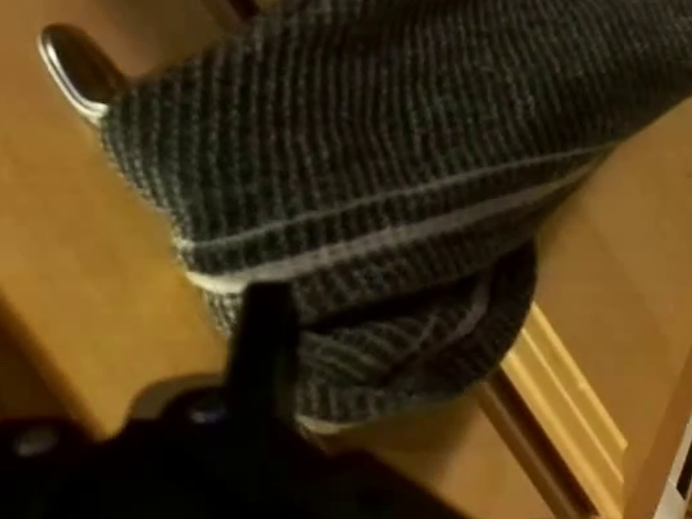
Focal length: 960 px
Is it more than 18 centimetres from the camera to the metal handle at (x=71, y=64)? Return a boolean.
True

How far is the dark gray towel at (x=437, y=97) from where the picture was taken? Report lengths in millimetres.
242 millimetres

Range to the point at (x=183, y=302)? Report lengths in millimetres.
233 millimetres

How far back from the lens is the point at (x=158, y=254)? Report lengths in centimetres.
23.3 centimetres

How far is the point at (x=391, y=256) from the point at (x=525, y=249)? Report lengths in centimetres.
5.9 centimetres

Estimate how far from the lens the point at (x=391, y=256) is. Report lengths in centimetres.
21.7 centimetres

